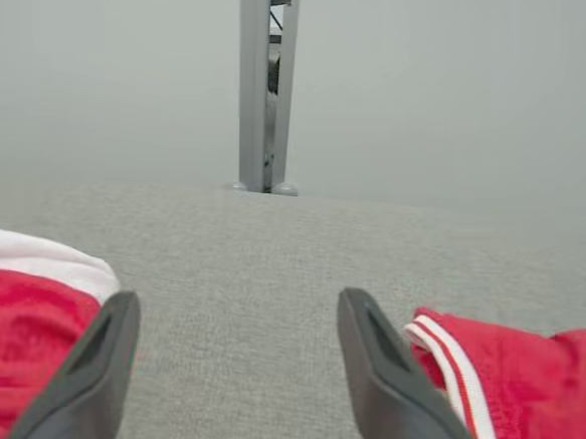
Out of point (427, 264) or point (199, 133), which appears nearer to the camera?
point (427, 264)

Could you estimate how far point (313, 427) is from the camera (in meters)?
0.204

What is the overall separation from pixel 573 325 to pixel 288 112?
0.328m

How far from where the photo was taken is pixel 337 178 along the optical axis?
1.793ft

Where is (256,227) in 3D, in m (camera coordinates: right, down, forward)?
(-0.025, 0.005, 0.327)

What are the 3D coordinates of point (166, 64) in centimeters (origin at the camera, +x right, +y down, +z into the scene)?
(-13.3, -16.2, 50.4)

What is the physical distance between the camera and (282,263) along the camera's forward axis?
0.295m

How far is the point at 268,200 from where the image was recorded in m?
0.358

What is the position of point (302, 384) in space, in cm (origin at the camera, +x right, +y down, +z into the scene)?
(0.4, 7.3, 22.2)

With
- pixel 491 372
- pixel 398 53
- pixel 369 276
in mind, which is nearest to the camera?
pixel 491 372

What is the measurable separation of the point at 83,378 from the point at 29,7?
529 millimetres

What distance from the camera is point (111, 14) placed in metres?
0.481

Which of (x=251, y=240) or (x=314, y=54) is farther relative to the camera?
(x=314, y=54)

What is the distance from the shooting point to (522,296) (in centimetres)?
29.5

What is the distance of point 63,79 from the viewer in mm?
514

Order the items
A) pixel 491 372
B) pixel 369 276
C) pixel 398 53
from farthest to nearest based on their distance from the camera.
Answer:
1. pixel 398 53
2. pixel 369 276
3. pixel 491 372

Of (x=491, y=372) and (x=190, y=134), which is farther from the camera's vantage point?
(x=190, y=134)

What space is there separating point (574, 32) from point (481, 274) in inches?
11.47

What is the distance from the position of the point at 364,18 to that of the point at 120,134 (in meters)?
0.285

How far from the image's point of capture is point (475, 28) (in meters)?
0.468

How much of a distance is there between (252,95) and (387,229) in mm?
242

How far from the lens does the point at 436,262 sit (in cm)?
31.5

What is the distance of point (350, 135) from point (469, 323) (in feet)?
1.077
